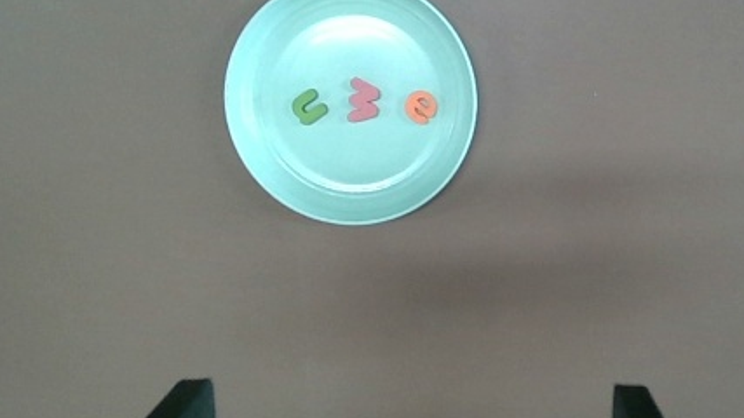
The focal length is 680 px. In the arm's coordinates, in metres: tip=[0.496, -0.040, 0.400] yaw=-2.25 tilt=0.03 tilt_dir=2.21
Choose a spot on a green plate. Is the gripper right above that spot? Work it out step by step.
Green plate: at (340, 195)
Going straight down, the gripper lands at: (449, 160)
Offset right in the image ≈ -0.090 m
Offset up in the image ≈ -0.030 m
Image right, in the arm's axes = (cos(yaw), sin(yaw)) = (cos(-2.25), sin(-2.25)) = (-0.628, -0.778)
Image up, in the arm's axes = (-sin(yaw), cos(yaw)) = (0.778, -0.628)
Move = offset right × image right + offset up × image up = -0.090 × (-0.628, -0.778) + (-0.030) × (0.778, -0.628) = (0.033, 0.089) m
Target = tip + move = (0.496, -0.040) + (0.033, 0.089) = (0.529, 0.049) m
Length of the move = √(0.033² + 0.089²) = 0.095 m
Lined up (within 0.02 m)? 0.095 ≥ 0.02, so no
